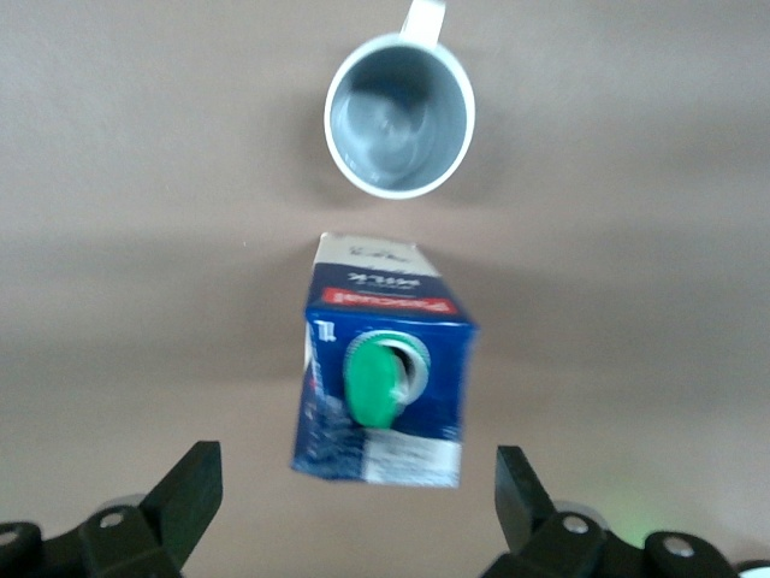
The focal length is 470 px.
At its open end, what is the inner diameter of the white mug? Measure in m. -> 0.077 m.
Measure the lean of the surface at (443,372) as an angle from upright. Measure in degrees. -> 85°.
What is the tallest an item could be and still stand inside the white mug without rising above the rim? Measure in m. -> 0.094 m.
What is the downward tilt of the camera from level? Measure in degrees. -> 74°.
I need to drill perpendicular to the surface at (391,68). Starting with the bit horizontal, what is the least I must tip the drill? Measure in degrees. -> 8°.
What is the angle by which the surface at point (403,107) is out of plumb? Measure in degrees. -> 85°.
